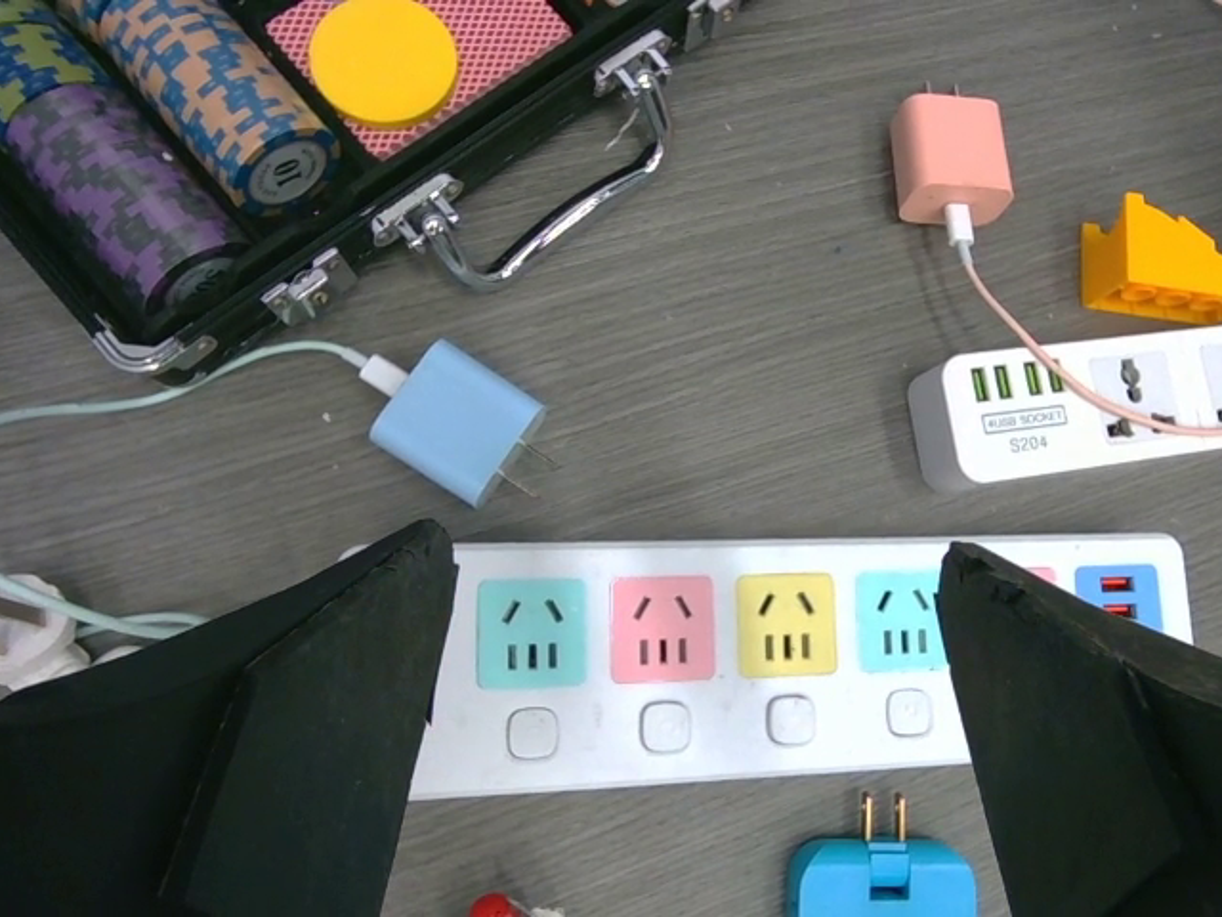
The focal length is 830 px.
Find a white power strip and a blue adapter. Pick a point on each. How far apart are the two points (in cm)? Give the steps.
White power strip: pixel (676, 660), depth ≈ 26.9 cm
Blue adapter: pixel (873, 877), depth ≈ 28.3 cm
Gap across the image ≈ 10.4 cm
Depth gap = 28.3 - 26.9 = 1.4 cm
Distance = √(gap across the image² + depth gap²) = √(10.4² + 1.4²) = 10.5 cm
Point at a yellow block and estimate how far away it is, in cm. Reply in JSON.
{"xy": [1156, 272], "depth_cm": 32.3}
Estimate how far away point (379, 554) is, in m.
0.128
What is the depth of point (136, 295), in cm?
24.7
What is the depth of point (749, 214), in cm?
33.1
